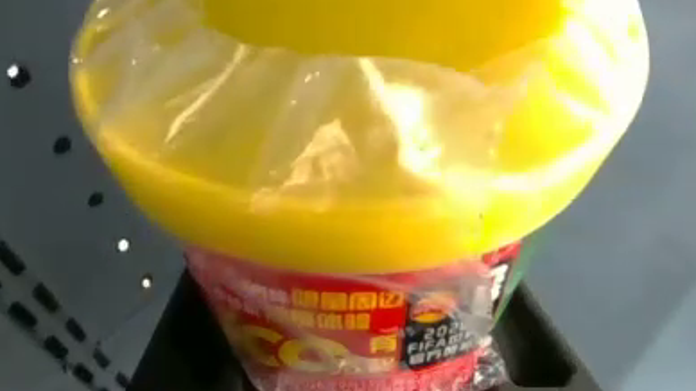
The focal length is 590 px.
the spot at pixel <63, 198> distance from lens (inches): 8
far object the spot at pixel <562, 246> vs the spot at pixel <31, 205>: spot at pixel <562, 246>
sensor-to-spot at pixel <655, 6> distance (inches): 17
the spot at pixel <646, 320> compared to the spot at pixel <43, 45>, nearer: spot at pixel <43, 45>
the spot at pixel <65, 137> depth estimate (inches): 7
